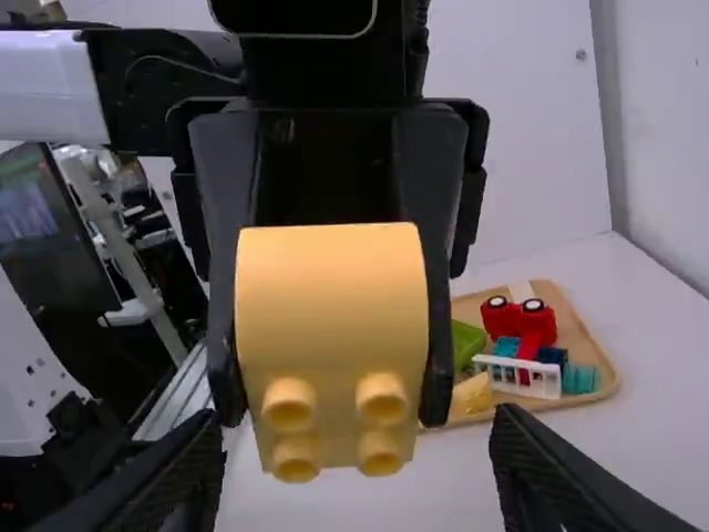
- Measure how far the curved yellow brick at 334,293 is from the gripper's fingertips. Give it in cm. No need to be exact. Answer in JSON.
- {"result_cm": 4}
